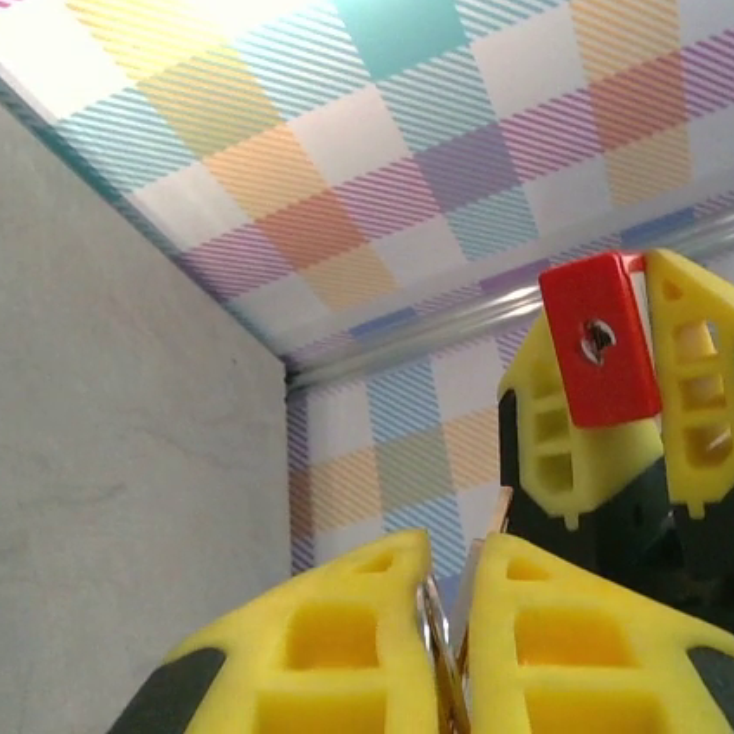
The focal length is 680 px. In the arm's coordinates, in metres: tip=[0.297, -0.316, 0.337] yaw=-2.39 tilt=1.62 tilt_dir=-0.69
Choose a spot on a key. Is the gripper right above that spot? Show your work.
Key: at (502, 513)
Spot straight below the gripper: left of the image
Error right in the image ≈ 0.038 m
Error up in the image ≈ 0.068 m
Image right, in the arm's axes = (cos(yaw), sin(yaw)) = (cos(-2.39), sin(-2.39)) = (-0.731, -0.683)
Image up, in the arm's axes = (-sin(yaw), cos(yaw)) = (0.683, -0.731)
Move = error right × image right + error up × image up = 0.038 × (-0.731, -0.683) + 0.068 × (0.683, -0.731) = (0.019, -0.076) m
Goal = tip + move = (0.297, -0.316) + (0.019, -0.076) = (0.316, -0.392) m
Distance to move = √(0.019² + (-0.076)²) = 0.078 m
Lined up (within 0.02 m)? 0.078 ≥ 0.02, so no
